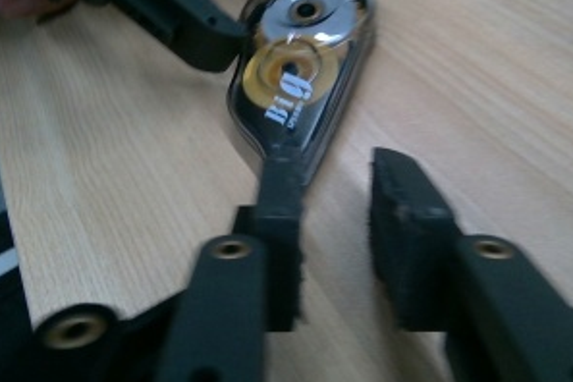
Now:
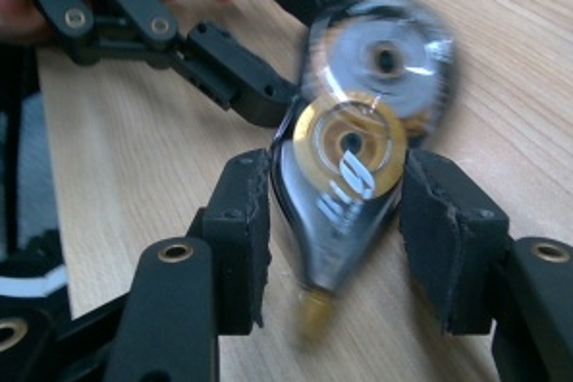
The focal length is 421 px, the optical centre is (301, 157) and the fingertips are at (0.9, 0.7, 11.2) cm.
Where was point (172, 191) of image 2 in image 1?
[128, 160]
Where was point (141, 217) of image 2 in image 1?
[95, 186]
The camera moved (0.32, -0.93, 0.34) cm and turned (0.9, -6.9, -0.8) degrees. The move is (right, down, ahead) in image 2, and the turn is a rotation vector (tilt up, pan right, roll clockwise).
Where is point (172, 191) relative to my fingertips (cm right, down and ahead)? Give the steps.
Match in image 1: (128, 160)
Lens distortion: small
With the camera's turn undone = (128, 160) rotated by (-0.9, 6.9, 0.8) degrees = (185, 164)
Shift in y = 164 − 191 = -27 px
Pixels from centre = 164 − 157 = 7 px
Depth = (focal length × move down − pixels from centre × move ahead) / shift = (421 × (-0.93) − 7 × 0.34) / (-27) = (-391.53 − 2.38) / (-27) = -393.91 / (-27) = 14.6 cm
Right of the camera = (x − centre x) × depth / focal length = (172 − 301) × 14.6 / 421 = -4.5 cm
Down from the camera = (y − centre y) × depth / focal length = (191 − 157) × 14.6 / 421 = 1.2 cm
Offset = (right, down, depth) − fingertips = (-4.5, 1.2, 14.6) − (0.9, 0.7, 11.2) = (-5.4, 0.5, 3.4) cm
Would the fingertips close on that exact spot? no
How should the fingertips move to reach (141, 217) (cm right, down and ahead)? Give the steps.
Match in image 1: (95, 186)
Lens distortion: small
With the camera's turn undone = (95, 186) rotated by (-0.9, 6.9, 0.8) degrees = (154, 189)
Shift in y = 189 − 217 = -28 px
Pixels from centre = 189 − 157 = 32 px
Depth = (focal length × move down − pixels from centre × move ahead) / shift = (421 × (-0.93) − 32 × 0.34) / (-28) = (-391.53 − 10.88) / (-28) = -402.41 / (-28) = 14.4 cm
Right of the camera = (x − centre x) × depth / focal length = (141 − 301) × 14.4 / 421 = -5.5 cm
Down from the camera = (y − centre y) × depth / focal length = (217 − 157) × 14.4 / 421 = 2.1 cm
Offset = (right, down, depth) − fingertips = (-5.5, 2.1, 14.4) − (0.9, 0.7, 11.2) = (-6.4, 1.4, 3.2) cm
Would the fingertips close on that exact spot? no
